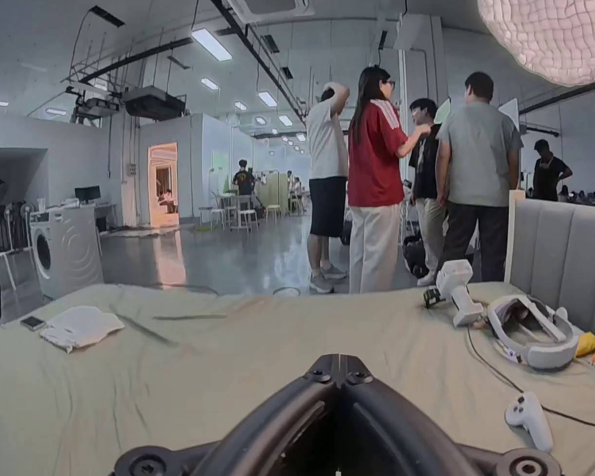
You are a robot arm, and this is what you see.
**What is the depth value of the surface at (541, 105) (centimetres)? Just the number.**
479

**Of the surface at (288, 442) and the surface at (142, 99), which is a longer way from the camera?**
surface at (142, 99)

**How far away from the viewer does the surface at (221, 388) sit (centimetres)? Just the number.**
50

**Is the surface at (425, 270) nearer than 530 cm to the camera or not? (Y/N)**
Y

